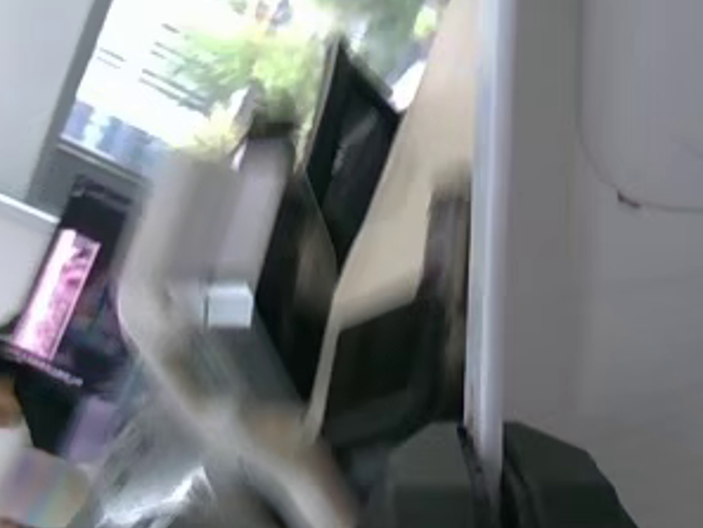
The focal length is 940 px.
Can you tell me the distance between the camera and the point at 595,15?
124 millimetres

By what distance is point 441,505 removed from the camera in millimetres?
73

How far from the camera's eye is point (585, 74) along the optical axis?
0.12m

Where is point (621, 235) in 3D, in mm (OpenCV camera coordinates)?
(34, -3, 117)

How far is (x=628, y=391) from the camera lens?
0.11m

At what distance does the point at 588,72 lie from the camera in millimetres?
122

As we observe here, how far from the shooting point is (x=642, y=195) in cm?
11.9

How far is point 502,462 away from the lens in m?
0.08

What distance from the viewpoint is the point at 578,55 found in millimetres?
122

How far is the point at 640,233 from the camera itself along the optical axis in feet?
0.39

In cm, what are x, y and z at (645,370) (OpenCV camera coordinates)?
(3.6, 1.3, 11.2)

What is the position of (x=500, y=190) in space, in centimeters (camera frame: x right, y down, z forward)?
(1.5, -0.7, 9.3)
